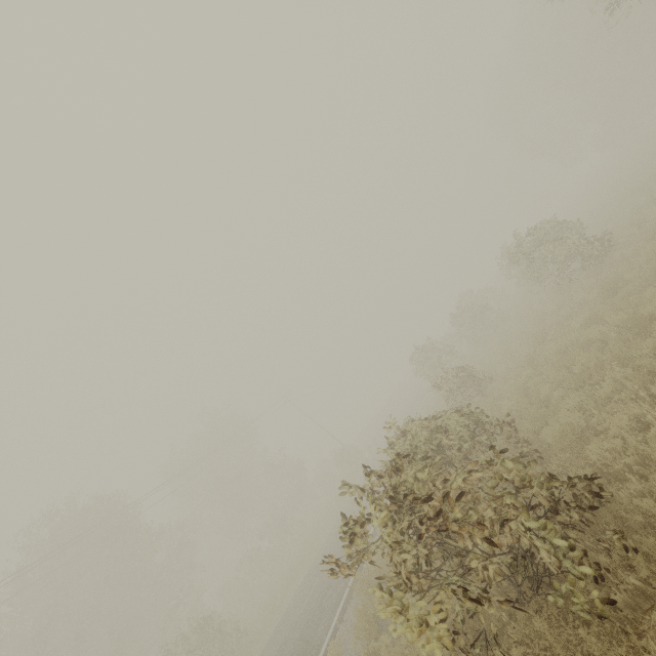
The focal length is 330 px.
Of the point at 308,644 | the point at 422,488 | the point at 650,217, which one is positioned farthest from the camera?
the point at 650,217

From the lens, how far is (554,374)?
9477 millimetres

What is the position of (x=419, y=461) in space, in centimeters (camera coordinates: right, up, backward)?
(159, -232, -568)

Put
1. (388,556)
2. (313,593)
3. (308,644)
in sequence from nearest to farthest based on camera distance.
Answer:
(388,556) → (308,644) → (313,593)

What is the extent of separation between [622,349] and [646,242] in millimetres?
6286

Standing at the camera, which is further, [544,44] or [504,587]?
[544,44]

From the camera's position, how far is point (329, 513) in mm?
26188

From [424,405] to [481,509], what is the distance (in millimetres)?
23469

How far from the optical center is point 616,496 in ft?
15.4

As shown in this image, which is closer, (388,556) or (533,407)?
(388,556)

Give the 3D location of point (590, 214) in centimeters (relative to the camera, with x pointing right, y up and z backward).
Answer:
(1964, 846, -2450)

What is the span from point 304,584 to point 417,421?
1355 centimetres

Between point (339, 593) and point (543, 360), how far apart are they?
1044cm

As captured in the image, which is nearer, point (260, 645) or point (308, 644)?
point (308, 644)

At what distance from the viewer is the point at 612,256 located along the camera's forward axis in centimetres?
1285

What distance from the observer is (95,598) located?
22.6 m

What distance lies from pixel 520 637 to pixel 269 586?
999 inches

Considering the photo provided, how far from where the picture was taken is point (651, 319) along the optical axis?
24.3ft

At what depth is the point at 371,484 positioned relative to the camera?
17.3 ft

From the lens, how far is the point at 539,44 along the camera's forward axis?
102 ft

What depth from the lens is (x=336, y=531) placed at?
1856 centimetres

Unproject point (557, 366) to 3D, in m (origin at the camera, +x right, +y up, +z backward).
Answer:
(6.66, -1.12, -9.53)
